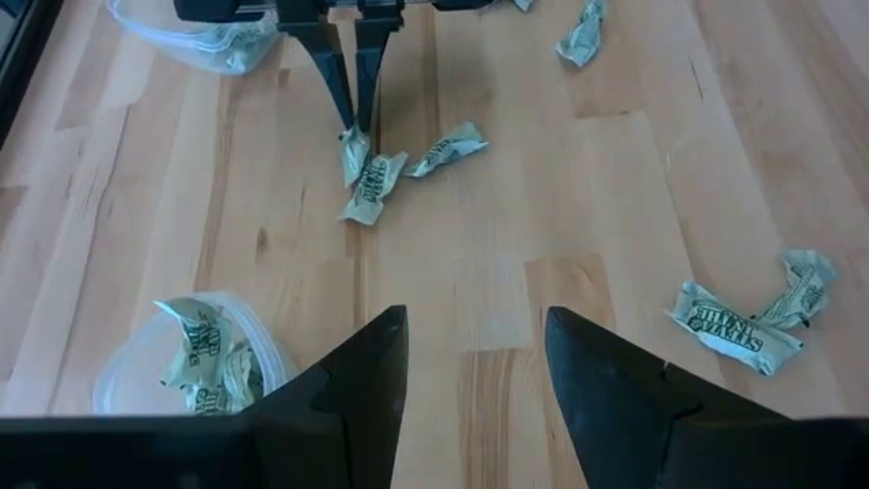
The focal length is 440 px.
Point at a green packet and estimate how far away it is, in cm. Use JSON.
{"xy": [735, 334], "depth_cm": 20.7}
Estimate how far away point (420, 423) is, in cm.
23.2
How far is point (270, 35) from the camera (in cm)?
36.6
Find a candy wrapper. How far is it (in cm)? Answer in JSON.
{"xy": [463, 141], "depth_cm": 28.4}
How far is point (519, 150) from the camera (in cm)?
28.3
